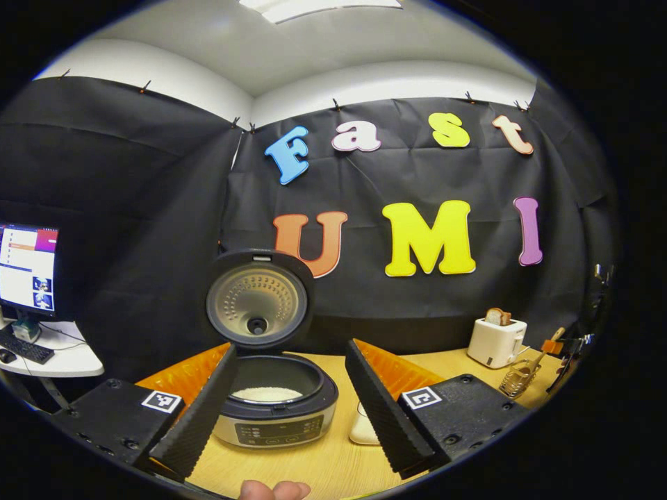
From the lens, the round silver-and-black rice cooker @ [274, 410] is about 222 millimetres away.
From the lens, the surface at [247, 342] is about 402 millimetres away.
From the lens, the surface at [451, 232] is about 697 millimetres away.
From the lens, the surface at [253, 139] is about 1056 millimetres away.
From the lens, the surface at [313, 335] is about 786 millimetres away.
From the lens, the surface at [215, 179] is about 921 millimetres away.
